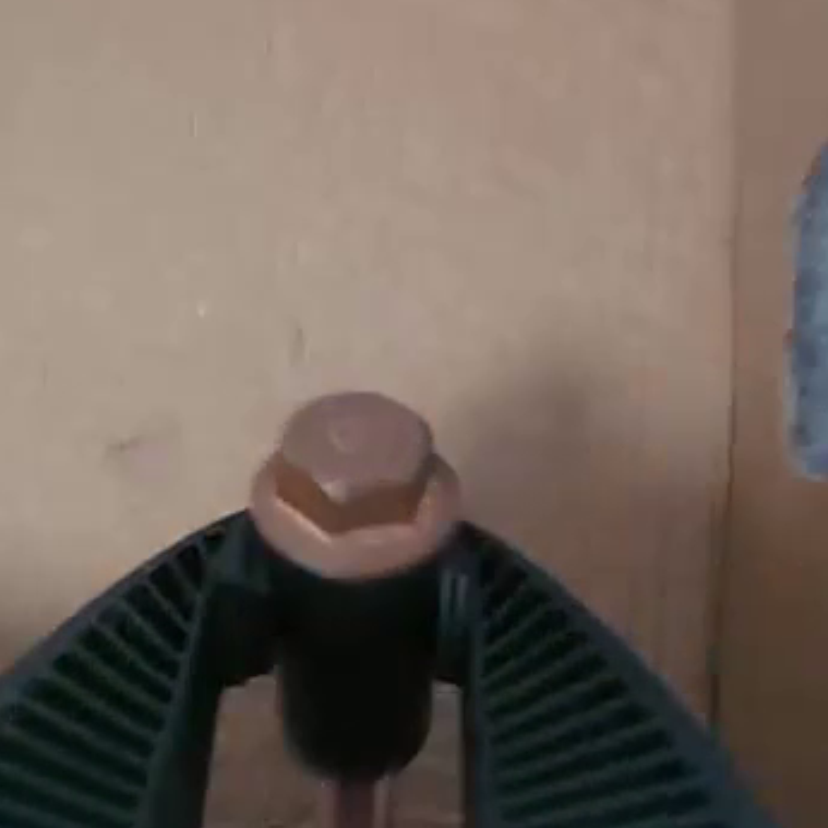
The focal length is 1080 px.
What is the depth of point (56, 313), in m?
0.200
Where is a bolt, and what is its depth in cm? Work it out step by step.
Pixel: (356, 500)
Edge pixels: (281, 443), (446, 542)
Span in the image = sqrt((446 - 281)**2 + (542 - 443)**2) = 192 px
Real span ~ 2.0 cm
Distance from the camera = focal length * real span / span in the image = 1080 * 2.0 / 192 = 11.2 cm
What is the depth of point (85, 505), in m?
0.184
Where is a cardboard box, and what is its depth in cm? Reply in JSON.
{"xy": [54, 133], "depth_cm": 21.6}
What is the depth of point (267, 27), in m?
0.225
